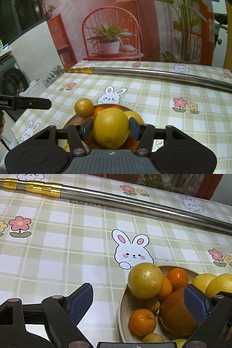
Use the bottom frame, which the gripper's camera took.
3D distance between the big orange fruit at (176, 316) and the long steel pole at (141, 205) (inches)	10
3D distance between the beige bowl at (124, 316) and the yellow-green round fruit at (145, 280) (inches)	2
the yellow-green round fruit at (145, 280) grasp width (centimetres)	5
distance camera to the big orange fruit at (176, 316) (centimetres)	23
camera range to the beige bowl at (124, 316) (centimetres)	24
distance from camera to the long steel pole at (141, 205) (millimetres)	428
